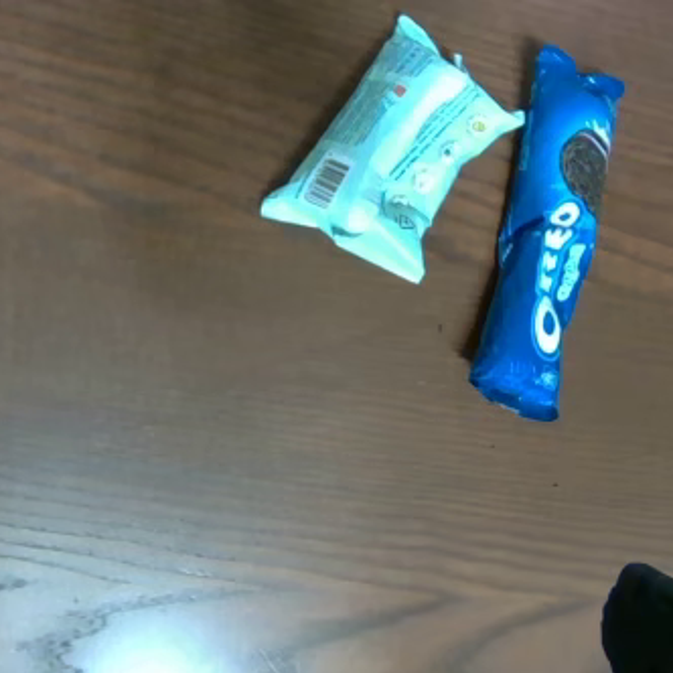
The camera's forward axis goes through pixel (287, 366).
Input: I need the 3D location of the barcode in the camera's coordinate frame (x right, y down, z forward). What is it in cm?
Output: 1.8, -8.7, 31.0
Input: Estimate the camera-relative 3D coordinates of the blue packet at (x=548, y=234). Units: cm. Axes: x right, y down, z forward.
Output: 13.2, -6.8, 33.4
